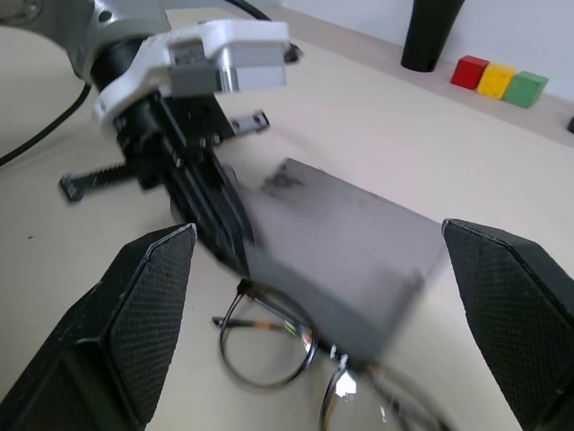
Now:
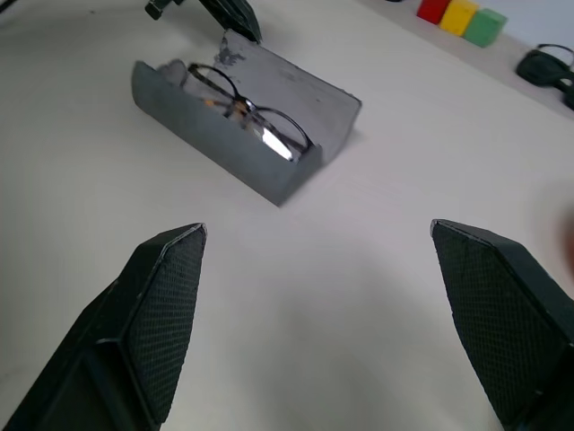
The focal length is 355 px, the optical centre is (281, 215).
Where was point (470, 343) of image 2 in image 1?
on the gripper
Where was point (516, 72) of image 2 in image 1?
[567, 129]
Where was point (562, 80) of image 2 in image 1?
out of view
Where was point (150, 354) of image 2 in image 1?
on the gripper
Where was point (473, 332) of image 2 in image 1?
on the gripper
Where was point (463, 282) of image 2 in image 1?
on the gripper
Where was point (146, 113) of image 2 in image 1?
hidden
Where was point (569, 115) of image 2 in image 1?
out of view
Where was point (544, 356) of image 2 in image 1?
on the gripper
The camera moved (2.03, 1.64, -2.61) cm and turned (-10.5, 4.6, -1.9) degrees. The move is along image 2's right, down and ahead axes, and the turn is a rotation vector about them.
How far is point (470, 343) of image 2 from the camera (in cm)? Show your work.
In image 1: it moves with the camera, so can't triangulate
Depth ≈ 8.0 cm
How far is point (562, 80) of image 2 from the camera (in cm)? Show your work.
In image 1: out of view, so can't triangulate
Depth ≈ 47.8 cm
